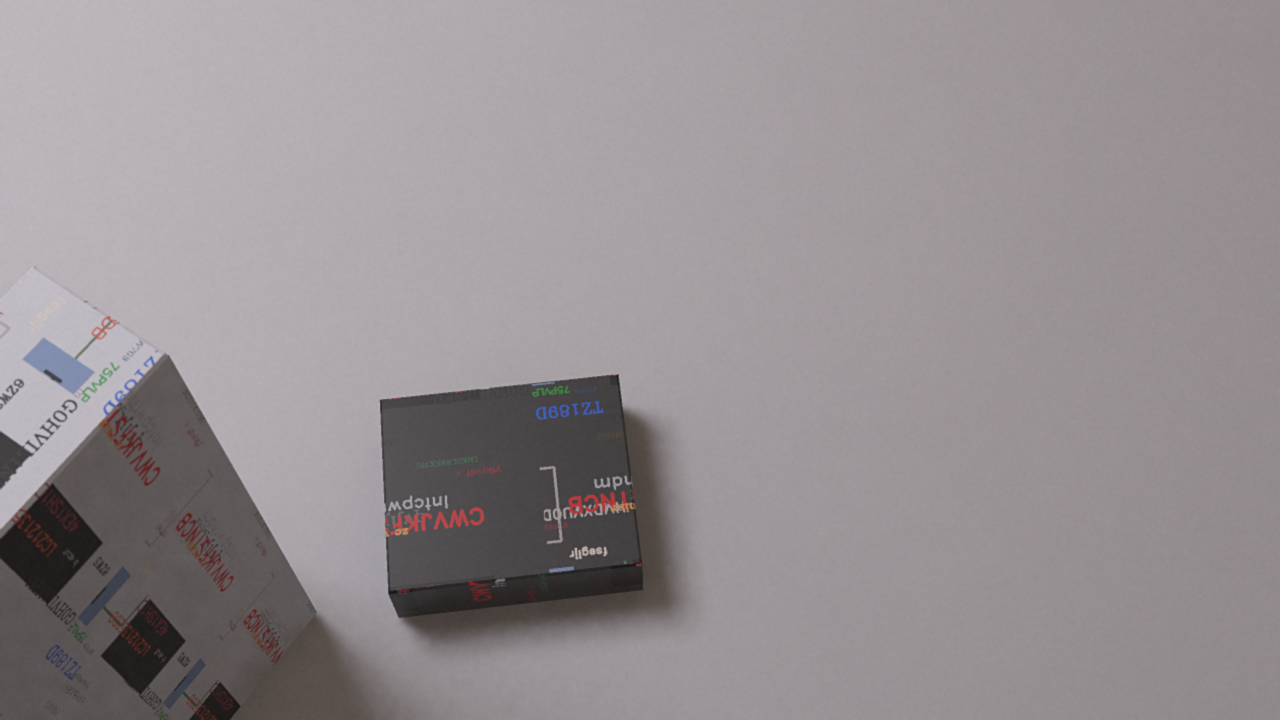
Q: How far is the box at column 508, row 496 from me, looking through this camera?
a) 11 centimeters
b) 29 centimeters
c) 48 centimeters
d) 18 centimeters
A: c) 48 centimeters
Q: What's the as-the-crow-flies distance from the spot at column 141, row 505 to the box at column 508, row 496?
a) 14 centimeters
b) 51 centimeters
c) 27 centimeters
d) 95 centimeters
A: a) 14 centimeters
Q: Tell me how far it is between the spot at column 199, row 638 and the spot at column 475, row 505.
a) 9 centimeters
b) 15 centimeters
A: a) 9 centimeters
